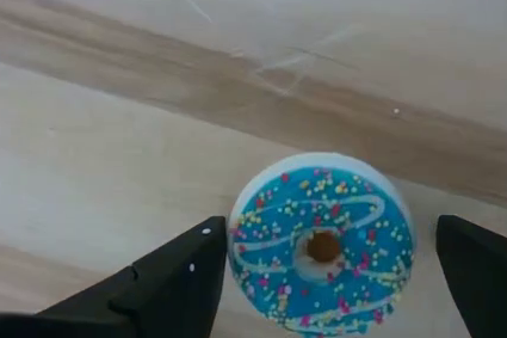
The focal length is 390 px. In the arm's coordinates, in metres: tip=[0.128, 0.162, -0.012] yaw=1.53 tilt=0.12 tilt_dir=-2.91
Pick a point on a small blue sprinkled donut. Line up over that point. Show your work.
Small blue sprinkled donut: pixel (321, 246)
Where the gripper would land: (332, 230)
Offset right in the image ≈ -0.004 m
Offset up in the image ≈ 0.002 m
Image right, in the arm's axes = (cos(yaw), sin(yaw)) = (cos(1.53), sin(1.53)) = (0.041, 0.999)
Image up, in the arm's axes = (-sin(yaw), cos(yaw)) = (-0.999, 0.041)
Move = offset right × image right + offset up × image up = -0.004 × (0.041, 0.999) + 0.002 × (-0.999, 0.041) = (-0.002, -0.004) m
Goal = tip + move = (0.128, 0.162) + (-0.002, -0.004) = (0.126, 0.158) m
Length of the move = √((-0.002)² + (-0.004)²) = 0.004 m
Lined up before the move (within 0.02 m)? 0.004 < 0.02, so yes
